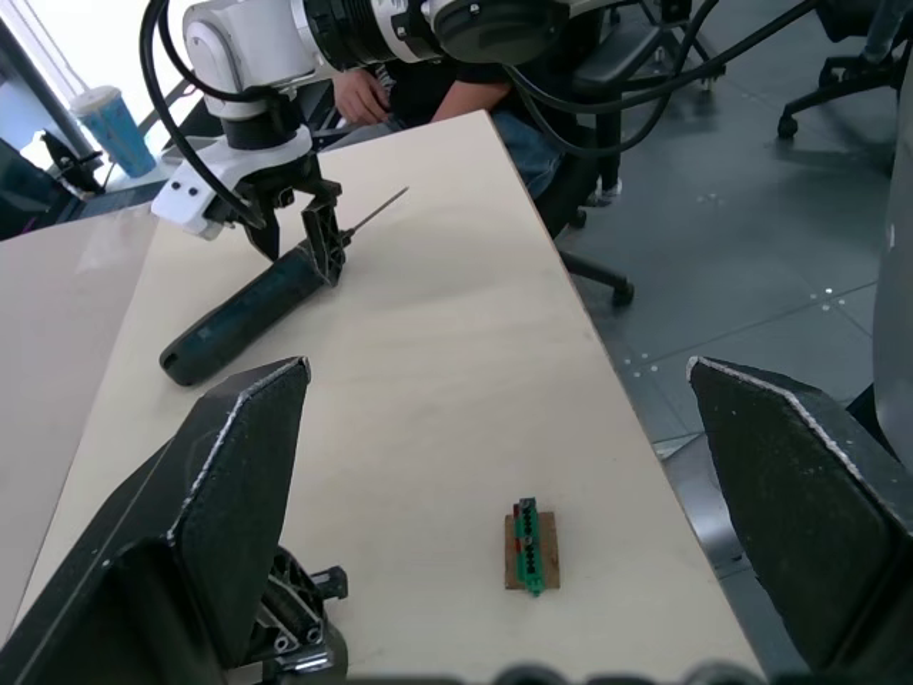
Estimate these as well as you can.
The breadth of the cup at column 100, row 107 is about 73mm.
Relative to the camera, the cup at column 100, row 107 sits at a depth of 974mm.
